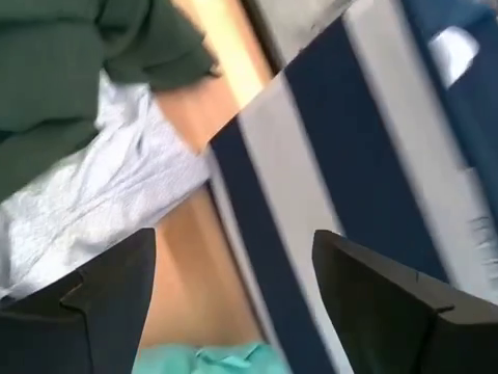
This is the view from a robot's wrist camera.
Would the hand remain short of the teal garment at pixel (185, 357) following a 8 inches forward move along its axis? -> No.
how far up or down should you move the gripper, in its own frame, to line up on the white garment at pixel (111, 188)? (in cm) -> 4.6 centimetres down.
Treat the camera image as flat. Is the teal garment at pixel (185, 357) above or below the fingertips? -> Below.
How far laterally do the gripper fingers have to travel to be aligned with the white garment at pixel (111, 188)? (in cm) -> 9.1 centimetres to the left.
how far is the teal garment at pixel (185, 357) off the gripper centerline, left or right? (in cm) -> 2.8 centimetres to the left.
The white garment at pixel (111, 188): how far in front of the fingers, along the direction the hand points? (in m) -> Approx. 0.172 metres.
